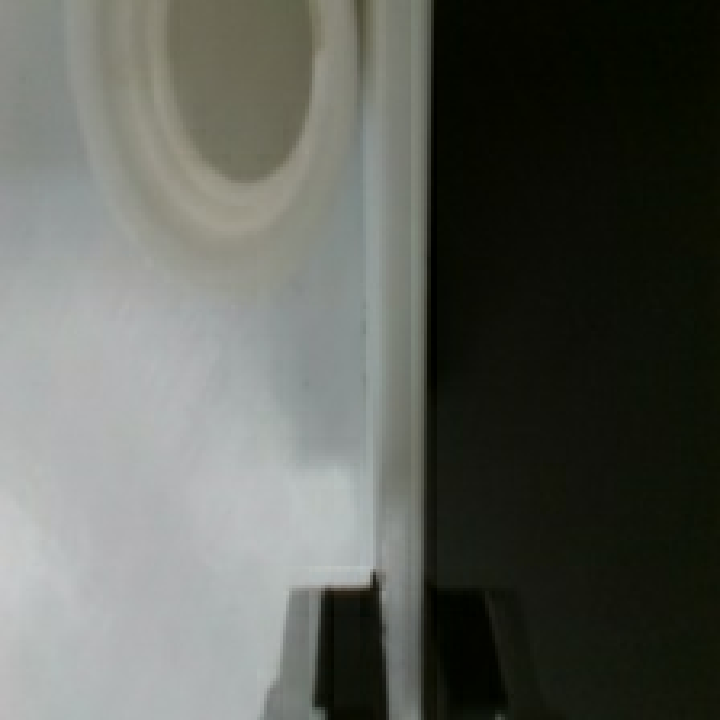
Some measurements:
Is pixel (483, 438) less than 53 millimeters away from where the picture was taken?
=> No
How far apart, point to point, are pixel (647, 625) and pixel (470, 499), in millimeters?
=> 57
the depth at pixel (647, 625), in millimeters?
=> 141
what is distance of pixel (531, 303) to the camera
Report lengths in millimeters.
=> 120
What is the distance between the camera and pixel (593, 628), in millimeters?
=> 139
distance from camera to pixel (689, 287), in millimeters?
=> 122
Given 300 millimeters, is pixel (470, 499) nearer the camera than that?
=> Yes
